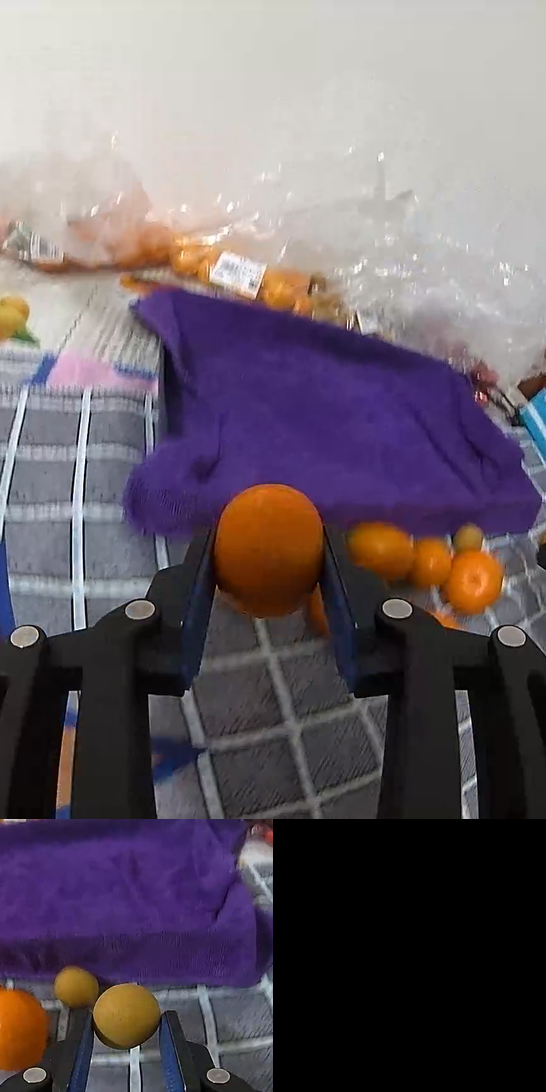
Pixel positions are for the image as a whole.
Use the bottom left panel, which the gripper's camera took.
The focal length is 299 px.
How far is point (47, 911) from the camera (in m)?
0.239
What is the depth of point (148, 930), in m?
0.167
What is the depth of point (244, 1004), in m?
0.165
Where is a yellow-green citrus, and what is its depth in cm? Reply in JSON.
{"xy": [126, 1014], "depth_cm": 10.9}
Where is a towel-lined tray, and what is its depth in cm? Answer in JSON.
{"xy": [72, 885], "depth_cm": 26.3}
